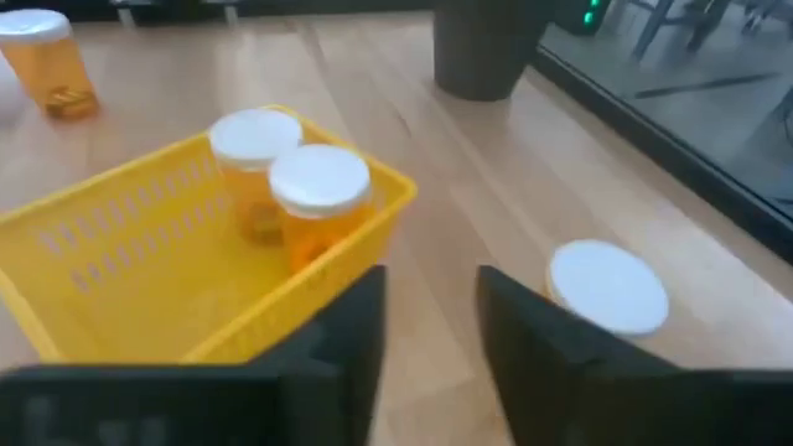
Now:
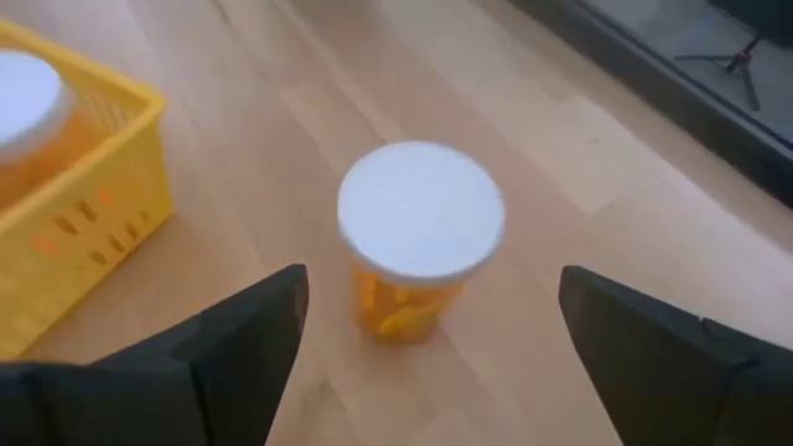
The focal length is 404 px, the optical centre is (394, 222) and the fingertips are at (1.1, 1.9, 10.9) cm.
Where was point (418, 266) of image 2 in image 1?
[616, 324]
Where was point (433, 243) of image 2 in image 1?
[624, 310]
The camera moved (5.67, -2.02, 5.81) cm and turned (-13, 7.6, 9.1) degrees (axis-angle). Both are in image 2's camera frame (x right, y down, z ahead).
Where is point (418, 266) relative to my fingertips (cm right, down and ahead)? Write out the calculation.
In image 1: (616, 324)
Lens distortion: small
Corrected for the turn = (616, 324) rotated by (13, -7.6, -9.1) degrees = (552, 198)
Parallax in x = 552 - 418 = 134 px
Pixels from centre = 552 - 394 = 158 px
Depth = (focal length · move right - pixels from centre · move ahead) / parallax = (404 · 5.67 - 158 · 5.81) / 134 = (2290.68 - 917.98) / 134 = 1372.7 / 134 = 10.2 cm
Right of the camera = (x - centre x) · depth / focal length = (418 - 394) · 10.2 / 404 = 0.6 cm
Down from the camera = (y - centre y) · depth / focal length = (266 - 222) · 10.2 / 404 = 1.1 cm
Offset = (right, down, depth) - fingertips = (0.6, 1.1, 10.2) - (1.1, 1.9, 10.9) = (-0.5, -0.8, -0.7) cm
Between the fingers? yes
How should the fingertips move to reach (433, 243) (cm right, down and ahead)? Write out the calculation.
In image 1: (624, 310)
Lens distortion: small
Corrected for the turn = (624, 310) rotated by (13, -7.6, -9.1) degrees = (558, 184)
Parallax in x = 558 - 433 = 125 px
Pixels from centre = 558 - 394 = 164 px
Depth = (focal length · move right - pixels from centre · move ahead) / parallax = (404 · 5.67 - 164 · 5.81) / 125 = (2290.68 - 952.84) / 125 = 1337.84 / 125 = 10.7 cm
Right of the camera = (x - centre x) · depth / focal length = (433 - 394) · 10.7 / 404 = 1.0 cm
Down from the camera = (y - centre y) · depth / focal length = (243 - 222) · 10.7 / 404 = 0.6 cm
Offset = (right, down, depth) - fingertips = (1.0, 0.6, 10.7) - (1.1, 1.9, 10.9) = (-0.1, -1.3, -0.2) cm
Between the fingers? maybe
